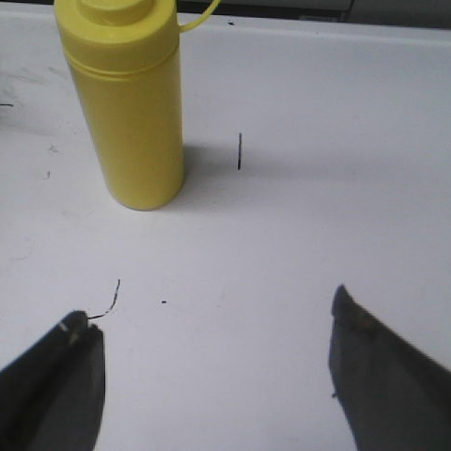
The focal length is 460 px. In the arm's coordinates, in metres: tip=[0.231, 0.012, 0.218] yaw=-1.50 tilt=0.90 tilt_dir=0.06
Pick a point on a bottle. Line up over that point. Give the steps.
Bottle: pixel (120, 42)
Going straight down, the gripper lands at: (216, 433)
Gap right in the picture ≈ -0.041 m
Gap up in the picture ≈ 0.151 m
Picture right, in the arm's axes = (cos(yaw), sin(yaw)) = (cos(-1.50), sin(-1.50)) = (0.071, -0.997)
Picture up, in the arm's axes = (-sin(yaw), cos(yaw)) = (0.997, 0.071)
Move = gap right × picture right + gap up × picture up = -0.041 × (0.071, -0.997) + 0.151 × (0.997, 0.071) = (0.148, 0.052) m
Goal = tip + move = (0.231, 0.012) + (0.148, 0.052) = (0.379, 0.064) m
Distance to move = √(0.148² + 0.052²) = 0.157 m
Lined up to begin with (within 0.02 m)? 0.157 ≥ 0.02, so no
